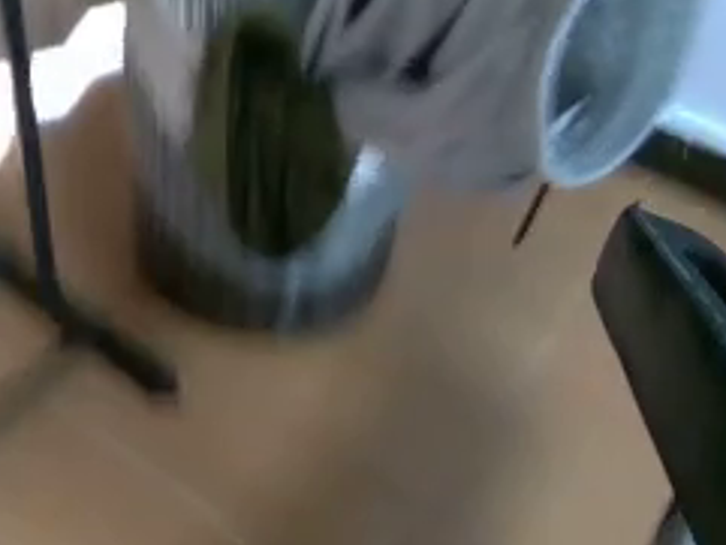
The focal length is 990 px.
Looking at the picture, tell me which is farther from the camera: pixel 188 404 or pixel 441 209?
pixel 441 209

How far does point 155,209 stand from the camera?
1100 millimetres

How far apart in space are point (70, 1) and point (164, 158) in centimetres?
49.7

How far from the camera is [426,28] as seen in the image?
2.081 ft

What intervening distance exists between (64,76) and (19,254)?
36.5 centimetres

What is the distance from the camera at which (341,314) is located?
1.193 metres

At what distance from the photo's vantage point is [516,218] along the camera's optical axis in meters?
1.399

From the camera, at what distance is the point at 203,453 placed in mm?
1062

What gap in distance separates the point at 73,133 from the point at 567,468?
772mm

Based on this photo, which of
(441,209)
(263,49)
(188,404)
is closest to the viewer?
(263,49)

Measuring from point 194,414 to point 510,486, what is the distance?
13.76 inches

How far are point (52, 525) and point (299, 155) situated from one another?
480mm

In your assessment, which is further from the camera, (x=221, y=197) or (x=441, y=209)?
(x=441, y=209)

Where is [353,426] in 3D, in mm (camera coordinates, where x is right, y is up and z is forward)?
(-14, -170, 1122)

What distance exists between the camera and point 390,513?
1.062 meters

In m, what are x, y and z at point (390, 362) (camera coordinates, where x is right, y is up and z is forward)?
(0.027, -0.105, 1.192)

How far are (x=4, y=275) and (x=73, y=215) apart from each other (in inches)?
5.39

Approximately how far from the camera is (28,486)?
994mm

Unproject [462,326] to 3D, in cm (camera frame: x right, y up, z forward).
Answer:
(11.4, -6.5, 125.5)

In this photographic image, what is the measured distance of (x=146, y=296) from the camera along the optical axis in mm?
1185

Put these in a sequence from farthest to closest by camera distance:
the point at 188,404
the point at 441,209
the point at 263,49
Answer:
1. the point at 441,209
2. the point at 188,404
3. the point at 263,49

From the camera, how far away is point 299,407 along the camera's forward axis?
112.5 cm
